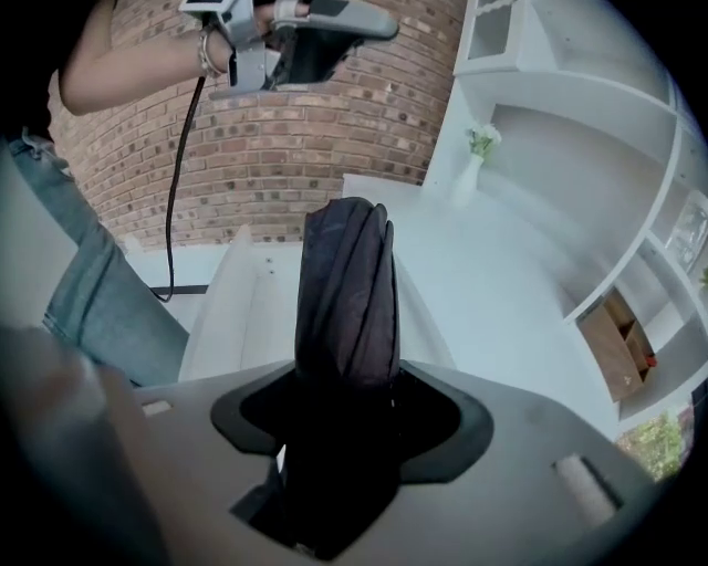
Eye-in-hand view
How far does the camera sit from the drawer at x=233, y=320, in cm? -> 22 centimetres
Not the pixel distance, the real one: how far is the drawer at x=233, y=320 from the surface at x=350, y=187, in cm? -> 49 centimetres
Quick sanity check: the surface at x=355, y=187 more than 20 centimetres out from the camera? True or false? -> True
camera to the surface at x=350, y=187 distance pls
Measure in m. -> 0.50 metres
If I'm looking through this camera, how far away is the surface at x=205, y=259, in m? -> 0.83 metres
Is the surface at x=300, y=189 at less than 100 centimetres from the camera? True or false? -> True
